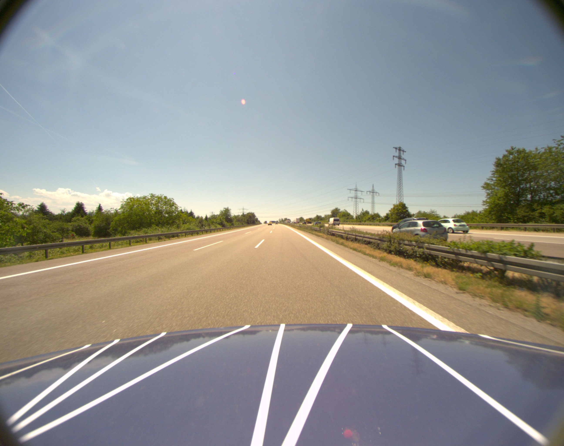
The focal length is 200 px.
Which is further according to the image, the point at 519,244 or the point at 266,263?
the point at 519,244

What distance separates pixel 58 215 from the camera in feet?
224

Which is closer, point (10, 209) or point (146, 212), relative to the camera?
point (10, 209)

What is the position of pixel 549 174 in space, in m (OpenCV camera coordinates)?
(27.40, -5.25, 20.39)

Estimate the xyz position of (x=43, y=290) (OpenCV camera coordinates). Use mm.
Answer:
(-6795, 1838, 5611)

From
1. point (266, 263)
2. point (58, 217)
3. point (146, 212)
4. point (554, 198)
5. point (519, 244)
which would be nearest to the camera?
point (266, 263)

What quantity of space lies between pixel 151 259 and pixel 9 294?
492 centimetres

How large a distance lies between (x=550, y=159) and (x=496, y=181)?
17.5 feet

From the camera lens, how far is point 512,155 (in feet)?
73.5

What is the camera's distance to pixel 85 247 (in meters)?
14.9

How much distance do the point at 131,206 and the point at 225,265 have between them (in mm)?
49518

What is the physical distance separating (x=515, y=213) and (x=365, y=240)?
950 inches

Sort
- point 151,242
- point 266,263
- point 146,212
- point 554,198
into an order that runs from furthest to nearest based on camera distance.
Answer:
point 146,212 > point 554,198 > point 151,242 > point 266,263

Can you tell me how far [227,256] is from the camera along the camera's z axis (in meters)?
10.1

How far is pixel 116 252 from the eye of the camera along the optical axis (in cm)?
1330

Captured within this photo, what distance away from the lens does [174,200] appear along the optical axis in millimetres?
57186

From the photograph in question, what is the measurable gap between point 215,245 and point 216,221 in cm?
3946

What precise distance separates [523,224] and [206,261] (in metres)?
28.1

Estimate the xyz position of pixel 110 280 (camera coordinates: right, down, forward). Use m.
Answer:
(-5.60, 1.78, 6.42)

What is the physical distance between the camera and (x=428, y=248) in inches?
256

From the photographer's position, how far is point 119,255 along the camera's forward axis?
11.8 metres

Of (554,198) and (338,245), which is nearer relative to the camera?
(338,245)

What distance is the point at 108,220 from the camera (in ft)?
179
